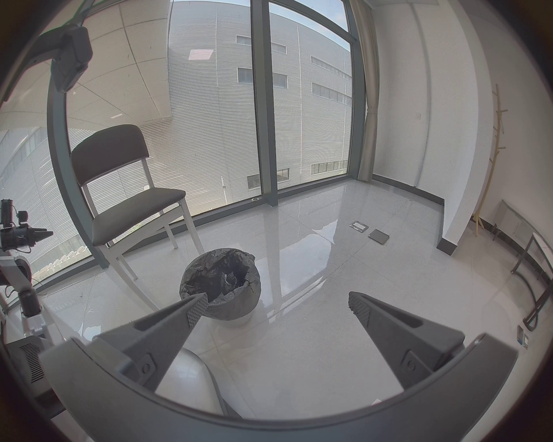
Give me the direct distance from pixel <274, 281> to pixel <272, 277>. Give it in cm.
Just about 2.7 centimeters.

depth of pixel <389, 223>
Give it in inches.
It's roughly 40.9 inches from the lens.

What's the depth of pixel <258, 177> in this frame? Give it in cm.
Maybe 133.4 centimeters.

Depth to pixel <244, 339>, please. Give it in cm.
Around 45.4 centimeters.

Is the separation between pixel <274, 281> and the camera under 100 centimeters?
Yes

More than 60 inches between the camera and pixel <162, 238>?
No

